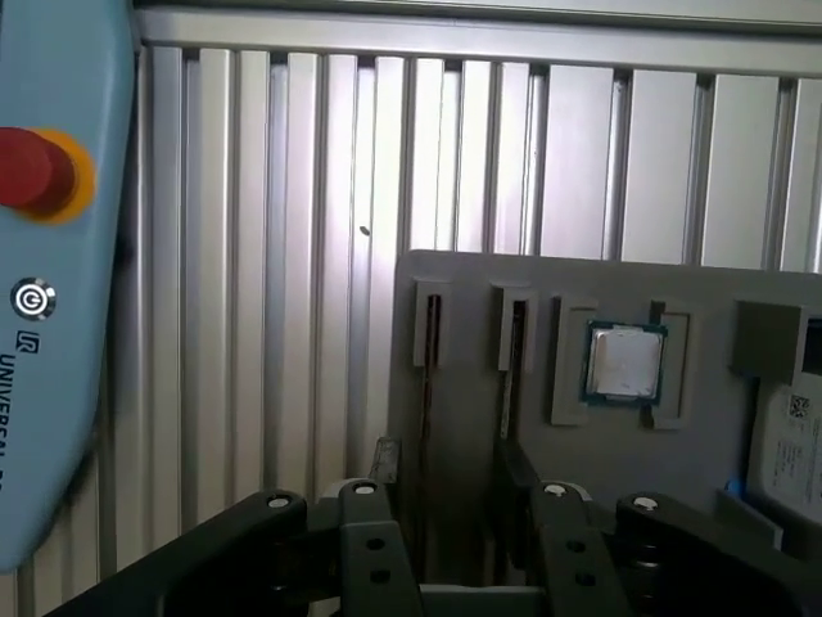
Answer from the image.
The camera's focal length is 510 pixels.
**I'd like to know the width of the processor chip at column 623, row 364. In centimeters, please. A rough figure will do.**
approx. 3 cm

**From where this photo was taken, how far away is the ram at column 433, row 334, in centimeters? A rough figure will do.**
approx. 22 cm

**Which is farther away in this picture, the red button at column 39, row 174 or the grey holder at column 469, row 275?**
the grey holder

